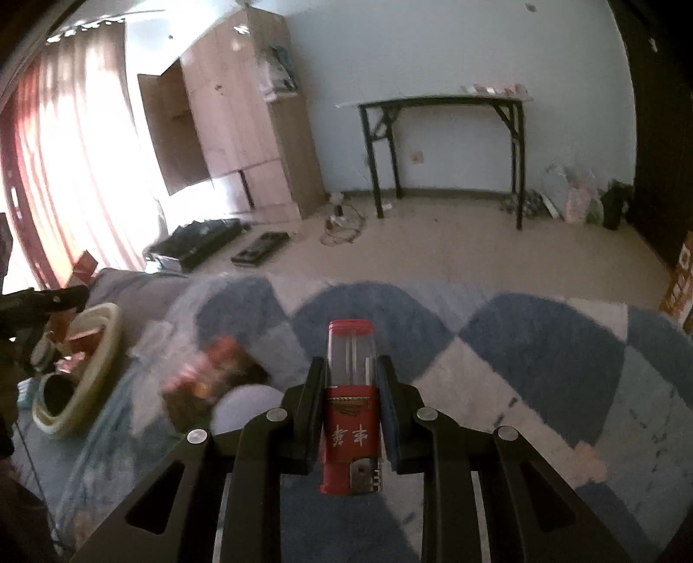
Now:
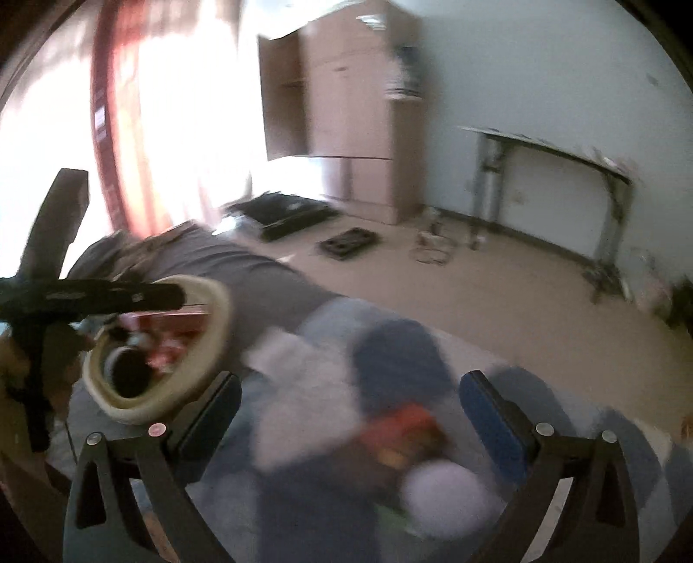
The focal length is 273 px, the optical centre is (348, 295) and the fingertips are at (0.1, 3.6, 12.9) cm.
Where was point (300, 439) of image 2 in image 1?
[159, 401]
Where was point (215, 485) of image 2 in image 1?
[111, 462]
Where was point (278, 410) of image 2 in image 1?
[147, 384]
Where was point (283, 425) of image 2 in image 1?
[149, 395]
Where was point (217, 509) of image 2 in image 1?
[113, 483]
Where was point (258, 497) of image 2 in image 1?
[134, 461]
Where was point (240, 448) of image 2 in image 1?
[124, 425]
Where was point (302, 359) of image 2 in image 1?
[164, 337]
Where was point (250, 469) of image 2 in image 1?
[129, 439]
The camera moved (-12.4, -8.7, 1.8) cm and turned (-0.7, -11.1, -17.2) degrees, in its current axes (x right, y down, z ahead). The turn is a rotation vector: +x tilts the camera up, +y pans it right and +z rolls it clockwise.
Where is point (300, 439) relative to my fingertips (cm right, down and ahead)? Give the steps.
In image 1: (159, 401)
Lens distortion: too large to triangulate
Depth ≈ 21.3 cm
Right of the camera ≈ -4.2 cm
Down from the camera ≈ 12.7 cm
Offset = (right, down, depth) - fingertips = (-4.2, 12.7, 21.3) - (0.1, 3.6, 12.9) = (-4.3, 9.1, 8.4) cm
Between the fingers? no
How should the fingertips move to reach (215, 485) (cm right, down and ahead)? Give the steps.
In image 1: (111, 462)
Lens distortion: too large to triangulate
Depth ≈ 16.1 cm
Right of the camera ≈ -10.8 cm
Down from the camera ≈ 15.5 cm
Offset = (right, down, depth) - fingertips = (-10.8, 15.5, 16.1) - (0.1, 3.6, 12.9) = (-10.9, 11.9, 3.2) cm
Between the fingers? no
